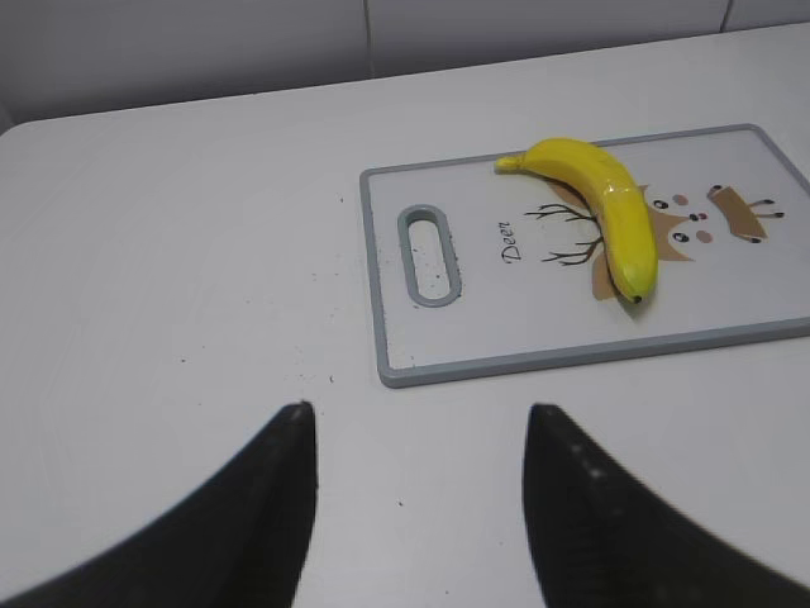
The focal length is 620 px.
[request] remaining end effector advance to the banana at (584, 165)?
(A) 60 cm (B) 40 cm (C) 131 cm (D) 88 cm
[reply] B
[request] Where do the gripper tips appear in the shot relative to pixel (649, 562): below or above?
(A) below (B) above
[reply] B
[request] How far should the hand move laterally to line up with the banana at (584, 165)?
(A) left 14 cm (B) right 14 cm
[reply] B
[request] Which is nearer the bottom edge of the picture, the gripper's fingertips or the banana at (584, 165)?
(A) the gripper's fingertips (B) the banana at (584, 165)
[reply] A
